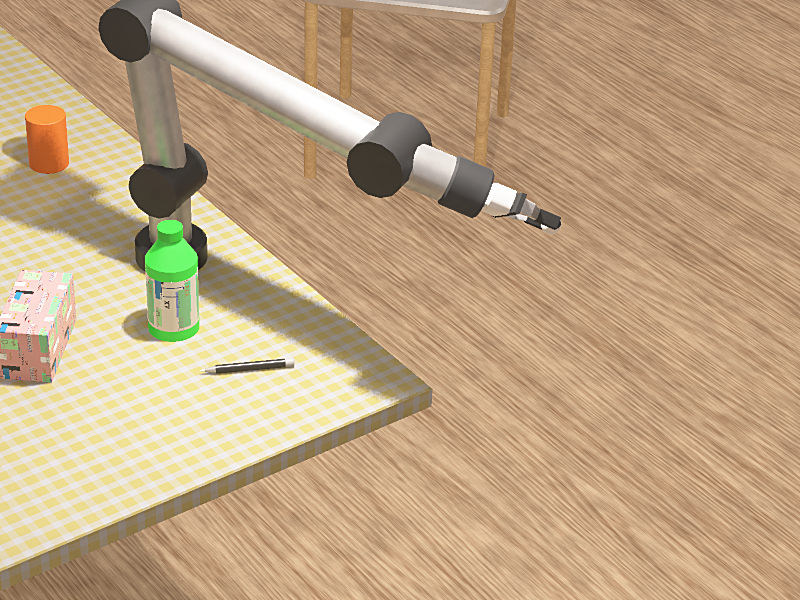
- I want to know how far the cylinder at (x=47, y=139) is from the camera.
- About 2.68 metres from the camera.
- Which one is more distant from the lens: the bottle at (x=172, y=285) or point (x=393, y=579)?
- I think point (x=393, y=579).
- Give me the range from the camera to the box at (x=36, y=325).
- Roughly 2.30 metres.
